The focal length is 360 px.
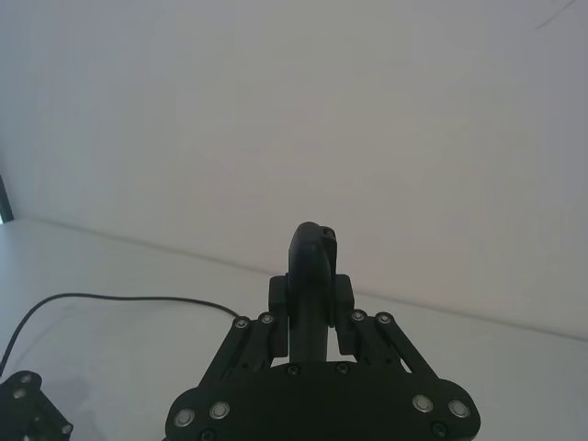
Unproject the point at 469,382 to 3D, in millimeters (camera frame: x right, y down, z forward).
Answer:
(179, 163, 361)

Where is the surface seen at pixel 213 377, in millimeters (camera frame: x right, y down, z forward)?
(-26, 52, 119)

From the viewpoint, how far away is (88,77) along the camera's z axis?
58.2cm

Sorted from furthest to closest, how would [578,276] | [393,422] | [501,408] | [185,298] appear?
[185,298] > [578,276] > [501,408] > [393,422]

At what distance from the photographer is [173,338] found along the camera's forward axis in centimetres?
43.0

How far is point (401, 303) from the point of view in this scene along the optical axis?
47.1 cm

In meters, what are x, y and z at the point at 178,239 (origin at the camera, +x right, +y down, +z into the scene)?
(-0.202, 0.033, 0.645)

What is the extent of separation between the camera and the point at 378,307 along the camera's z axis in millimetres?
471

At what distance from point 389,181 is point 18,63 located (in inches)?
26.45

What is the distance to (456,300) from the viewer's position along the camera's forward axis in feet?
1.545

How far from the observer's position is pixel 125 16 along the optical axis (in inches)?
19.91

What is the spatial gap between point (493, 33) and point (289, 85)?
22.4cm

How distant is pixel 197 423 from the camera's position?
0.311ft

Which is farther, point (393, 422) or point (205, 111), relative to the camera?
point (205, 111)

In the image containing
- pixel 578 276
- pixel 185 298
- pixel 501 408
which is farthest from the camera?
pixel 185 298

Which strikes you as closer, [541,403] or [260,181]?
[541,403]

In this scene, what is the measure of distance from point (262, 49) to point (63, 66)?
0.375 metres

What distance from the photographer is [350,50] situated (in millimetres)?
408

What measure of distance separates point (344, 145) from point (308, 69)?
0.101m

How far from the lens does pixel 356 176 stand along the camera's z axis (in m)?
0.464

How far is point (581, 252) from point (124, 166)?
0.663 meters

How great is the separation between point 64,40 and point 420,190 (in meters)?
0.591

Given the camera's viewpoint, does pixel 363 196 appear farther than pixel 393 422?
Yes
